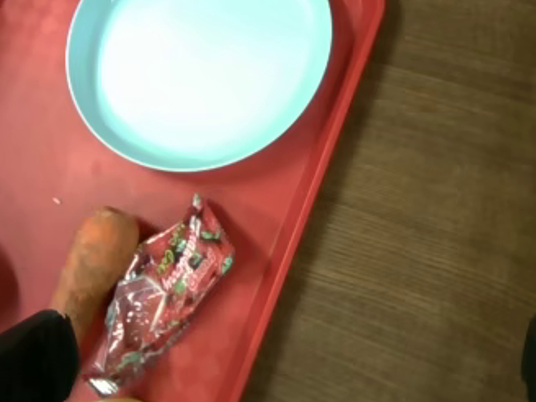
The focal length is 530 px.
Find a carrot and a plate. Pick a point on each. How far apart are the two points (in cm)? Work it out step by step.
Carrot: at (107, 236), depth ≈ 31.3 cm
Plate: at (200, 33), depth ≈ 37.8 cm
Gap in the image plane ≈ 14.0 cm
Depth gap = 37.8 − 31.3 = 6.5 cm
Straight-line distance = √(gap in the image plane² + depth gap²) = √(14.0² + 6.5²) = 15.4 cm
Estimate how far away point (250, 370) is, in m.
0.32
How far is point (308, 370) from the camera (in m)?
0.32
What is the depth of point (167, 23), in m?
0.38
